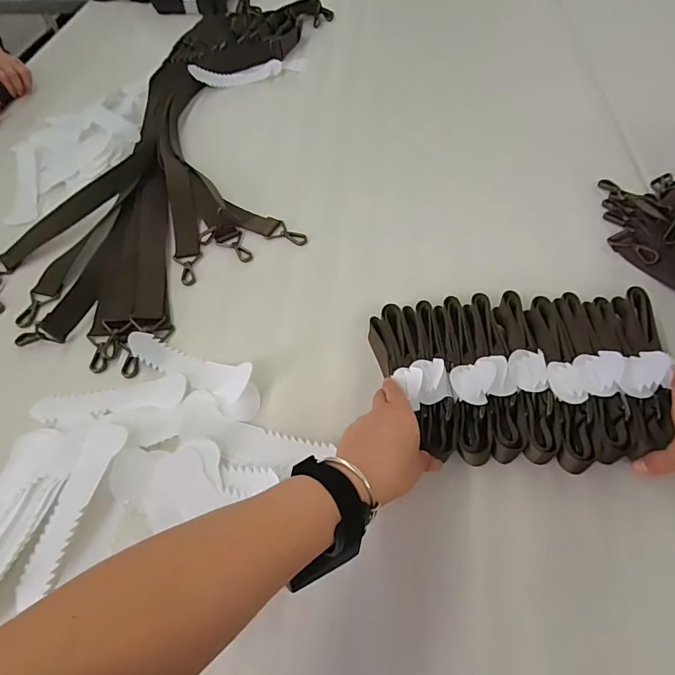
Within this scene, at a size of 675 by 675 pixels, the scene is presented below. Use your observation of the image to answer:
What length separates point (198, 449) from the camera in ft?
1.561

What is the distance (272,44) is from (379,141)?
0.377m

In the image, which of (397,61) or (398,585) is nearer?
(398,585)

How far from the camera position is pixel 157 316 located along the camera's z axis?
58.2cm

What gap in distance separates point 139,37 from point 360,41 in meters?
0.540

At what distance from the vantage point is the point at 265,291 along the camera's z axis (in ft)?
2.016

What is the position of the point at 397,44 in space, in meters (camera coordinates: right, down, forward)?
(0.137, -0.677, 1.016)

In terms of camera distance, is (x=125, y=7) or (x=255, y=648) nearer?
(x=255, y=648)

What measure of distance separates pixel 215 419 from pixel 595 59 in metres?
1.256

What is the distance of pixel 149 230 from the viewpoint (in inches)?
26.54

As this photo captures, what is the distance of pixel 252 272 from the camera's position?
63.6cm

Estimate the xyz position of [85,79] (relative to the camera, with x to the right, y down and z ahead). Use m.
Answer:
(-0.560, -0.574, 0.977)

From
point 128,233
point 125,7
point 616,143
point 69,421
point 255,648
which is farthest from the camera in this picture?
point 125,7

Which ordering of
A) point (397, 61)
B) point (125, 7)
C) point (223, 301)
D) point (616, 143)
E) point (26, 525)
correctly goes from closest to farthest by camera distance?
point (26, 525) → point (223, 301) → point (616, 143) → point (397, 61) → point (125, 7)

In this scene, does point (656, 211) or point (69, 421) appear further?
point (656, 211)

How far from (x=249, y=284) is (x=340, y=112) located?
478 mm

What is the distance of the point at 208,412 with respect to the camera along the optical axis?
0.504m

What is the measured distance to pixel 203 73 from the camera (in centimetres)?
91.4

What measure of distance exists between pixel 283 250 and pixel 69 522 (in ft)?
1.398

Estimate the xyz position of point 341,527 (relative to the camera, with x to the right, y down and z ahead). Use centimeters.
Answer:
(0.3, 13.4, 30.7)

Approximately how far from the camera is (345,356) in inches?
21.51

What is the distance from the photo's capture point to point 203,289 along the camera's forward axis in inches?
24.63

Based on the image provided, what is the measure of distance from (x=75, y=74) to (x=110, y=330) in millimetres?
765
